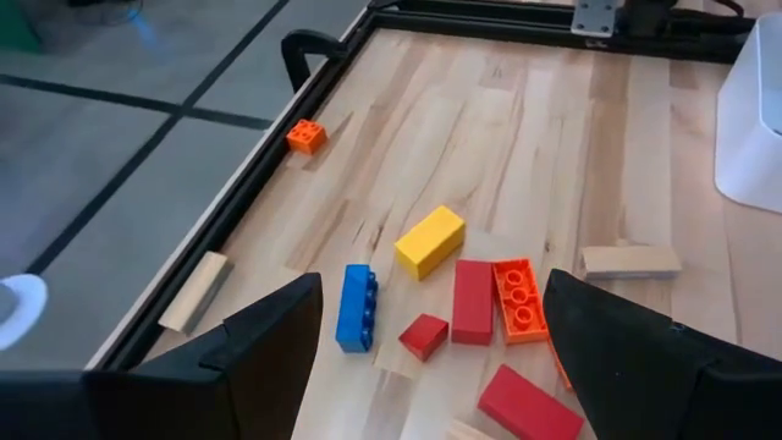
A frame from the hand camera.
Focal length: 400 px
(1) Would the orange block @ x=526, y=325 be in the half of this photo touching the neighbouring image if the neighbour went on the right?
Solution: Yes.
(2) If you faced the camera, which of your ears, right or left, would be nearer to the orange block @ x=526, y=325?
Solution: Left.
